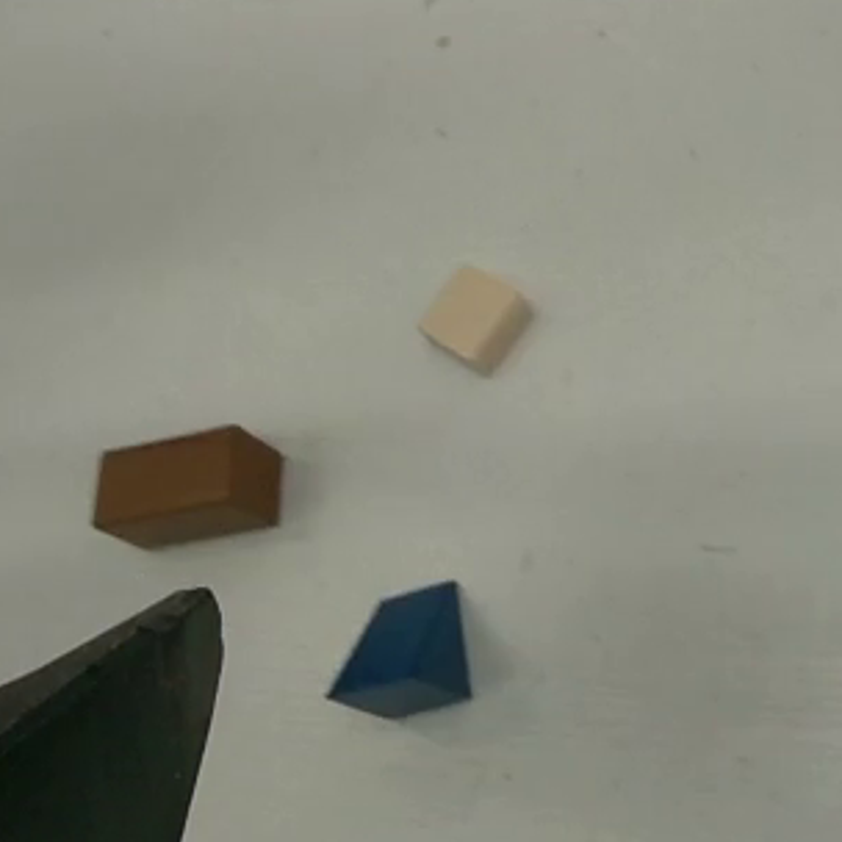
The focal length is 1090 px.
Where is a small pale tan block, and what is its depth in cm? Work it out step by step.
Pixel: (475, 319)
Endpoints: (442, 294), (514, 342)
Size in pixels = √((514 − 442)² + (342 − 294)²) = 87 px
Actual size ≈ 3.2 cm
Depth = focal length × actual size ÷ size in pixels = 1090 × 3.2 ÷ 87 = 40.1 cm
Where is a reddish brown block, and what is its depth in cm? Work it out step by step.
Pixel: (203, 486)
Endpoints: (95, 505), (280, 470)
Size in pixels = √((280 − 95)² + (505 − 470)²) = 188 px
Actual size ≈ 6.8 cm
Depth = focal length × actual size ÷ size in pixels = 1090 × 6.8 ÷ 188 = 39.4 cm
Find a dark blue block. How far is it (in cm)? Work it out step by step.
Pixel: (408, 666)
Endpoints: (389, 598), (403, 716)
Size in pixels = √((403 − 389)² + (716 − 598)²) = 119 px
Actual size ≈ 3.8 cm
Depth = focal length × actual size ÷ size in pixels = 1090 × 3.8 ÷ 119 = 34.8 cm
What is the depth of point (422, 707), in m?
0.339
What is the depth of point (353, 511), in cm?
38.1
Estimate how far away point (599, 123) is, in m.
0.405
